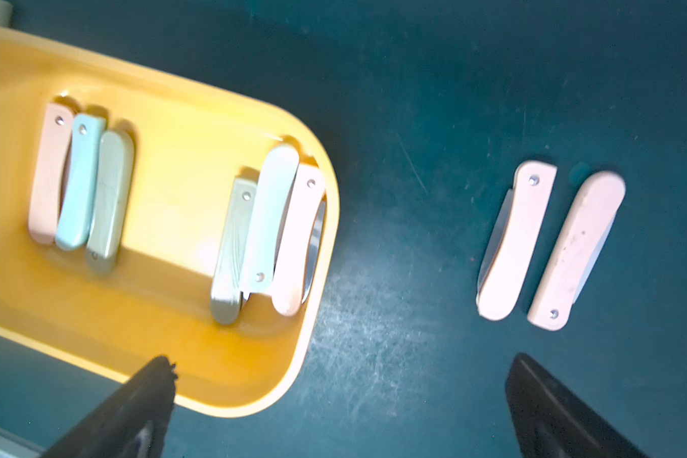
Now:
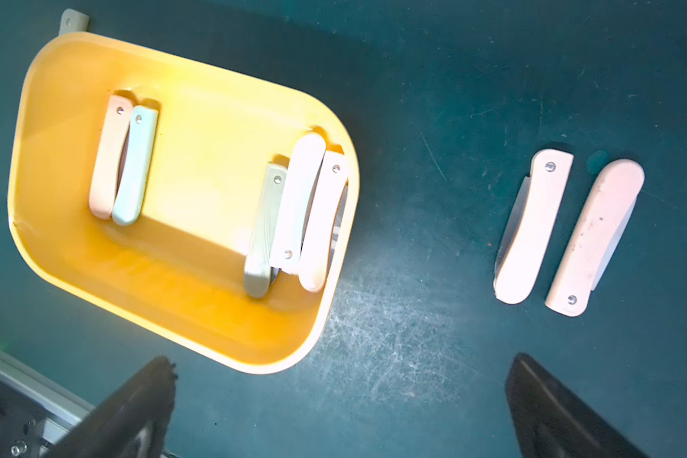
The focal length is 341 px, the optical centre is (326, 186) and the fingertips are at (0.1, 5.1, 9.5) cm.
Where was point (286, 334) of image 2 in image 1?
[261, 367]
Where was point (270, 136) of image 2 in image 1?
[236, 147]
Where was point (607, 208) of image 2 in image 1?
[589, 222]
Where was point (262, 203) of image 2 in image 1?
[230, 221]
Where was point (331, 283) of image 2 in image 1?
[311, 310]
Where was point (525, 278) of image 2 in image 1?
[508, 294]
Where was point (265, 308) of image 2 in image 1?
[234, 336]
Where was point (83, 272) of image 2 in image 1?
[16, 307]
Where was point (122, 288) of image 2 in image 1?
[64, 324]
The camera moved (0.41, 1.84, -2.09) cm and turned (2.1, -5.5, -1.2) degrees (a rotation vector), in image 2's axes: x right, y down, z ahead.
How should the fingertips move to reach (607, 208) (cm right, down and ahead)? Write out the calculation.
Same point in image 1: (589, 222)
Lens distortion: small
With the camera's turn undone = (589, 222) rotated by (-2.1, 5.5, 1.2) degrees = (646, 245)
Parallax in x = 646 - 607 = 39 px
Pixels from centre = 646 - 326 = 320 px
Depth = (focal length * move right - pixels from centre * move ahead) / parallax = (341 * 0.41 - 320 * (-2.09)) / 39 = (139.81 - (-668.8)) / 39 = 808.61 / 39 = 20.7 cm
Right of the camera = (x - centre x) * depth / focal length = (607 - 326) * 20.7 / 341 = 17.1 cm
Down from the camera = (y - centre y) * depth / focal length = (208 - 186) * 20.7 / 341 = 1.3 cm
From the fingertips = (right, down, depth) - fingertips = (17.1, 1.3, 20.7) - (0.1, 5.1, 9.5) = (17.0, -3.8, 11.2) cm
Would closing now pinch that exact spot? no
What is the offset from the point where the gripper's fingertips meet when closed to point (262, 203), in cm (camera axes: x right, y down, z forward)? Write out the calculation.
Same point in image 1: (230, 221)
Lens distortion: small
With the camera's turn undone = (230, 221) rotated by (-2.1, 5.5, 1.2) degrees = (263, 231)
Parallax in y = 231 - 203 = 28 px
Pixels from centre = 231 - 186 = 45 px
Depth = (focal length * move down - pixels from centre * move ahead) / parallax = (341 * 1.84 - 45 * (-2.09)) / 28 = (627.44 - (-94.05)) / 28 = 721.49 / 28 = 25.8 cm
Right of the camera = (x - centre x) * depth / focal length = (262 - 326) * 25.8 / 341 = -4.8 cm
Down from the camera = (y - centre y) * depth / focal length = (203 - 186) * 25.8 / 341 = 1.3 cm
From the fingertips = (right, down, depth) - fingertips = (-4.8, 1.3, 25.8) - (0.1, 5.1, 9.5) = (-4.9, -3.8, 16.3) cm
Would closing now pinch that exact spot? no
